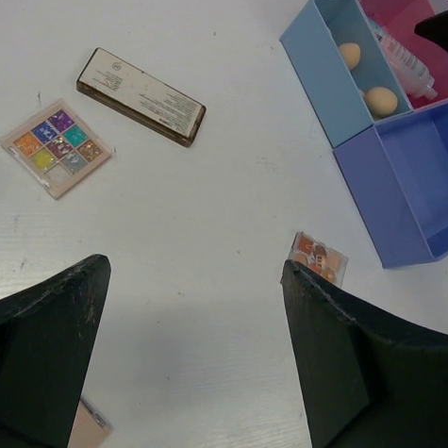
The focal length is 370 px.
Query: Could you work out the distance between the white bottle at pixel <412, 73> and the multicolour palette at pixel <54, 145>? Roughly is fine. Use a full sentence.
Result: The distance separating the white bottle at pixel <412, 73> and the multicolour palette at pixel <54, 145> is roughly 46 cm.
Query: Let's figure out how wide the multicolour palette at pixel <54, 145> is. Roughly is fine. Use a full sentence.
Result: The multicolour palette at pixel <54, 145> is approximately 7 cm in width.
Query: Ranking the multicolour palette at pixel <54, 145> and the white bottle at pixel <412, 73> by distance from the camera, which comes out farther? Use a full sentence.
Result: When the multicolour palette at pixel <54, 145> and the white bottle at pixel <412, 73> are compared by camera distance, the farther is the white bottle.
